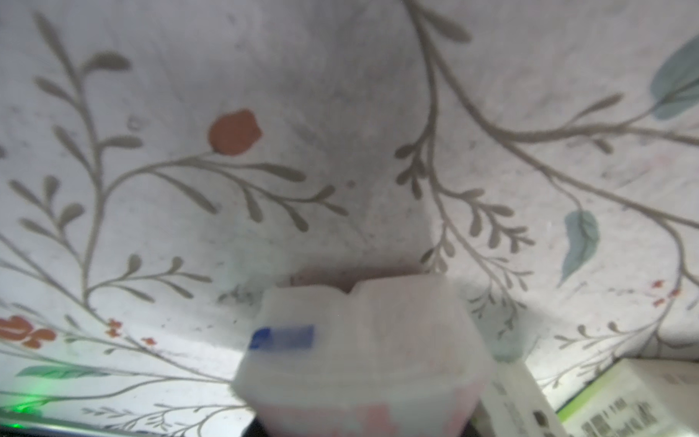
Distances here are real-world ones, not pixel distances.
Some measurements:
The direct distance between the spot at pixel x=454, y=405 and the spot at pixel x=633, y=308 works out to 0.08 m.
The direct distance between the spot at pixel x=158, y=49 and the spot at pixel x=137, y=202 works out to 0.03 m.
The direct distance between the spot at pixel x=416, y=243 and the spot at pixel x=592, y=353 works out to 0.09 m.
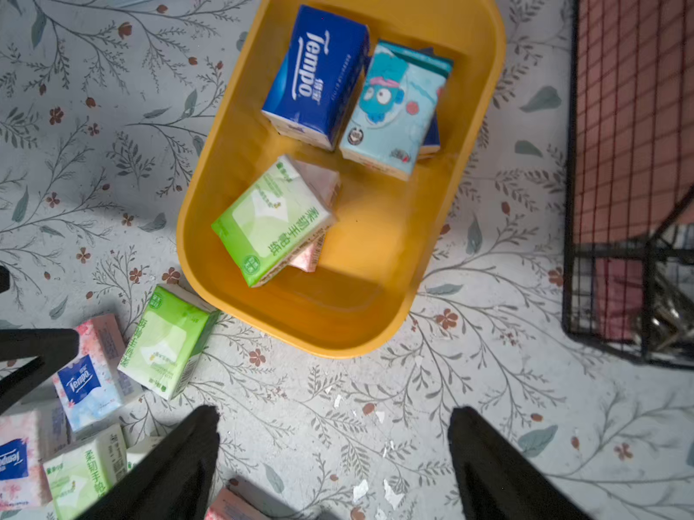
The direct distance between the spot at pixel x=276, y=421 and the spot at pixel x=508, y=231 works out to 0.25 m.
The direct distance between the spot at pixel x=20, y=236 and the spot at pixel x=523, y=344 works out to 0.47 m.
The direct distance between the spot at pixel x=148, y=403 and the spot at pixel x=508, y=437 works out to 0.31 m.
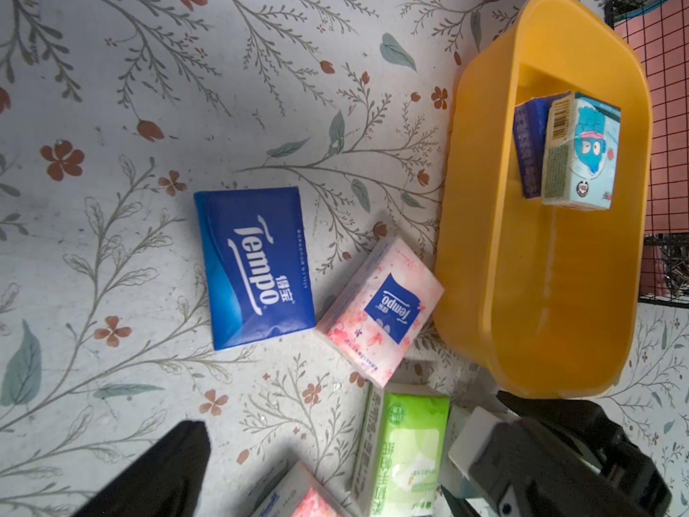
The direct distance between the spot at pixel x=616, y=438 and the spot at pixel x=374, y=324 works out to 0.15 m.
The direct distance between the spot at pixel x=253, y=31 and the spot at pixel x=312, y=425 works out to 0.23 m.
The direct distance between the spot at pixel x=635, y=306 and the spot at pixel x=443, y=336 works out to 0.15 m.
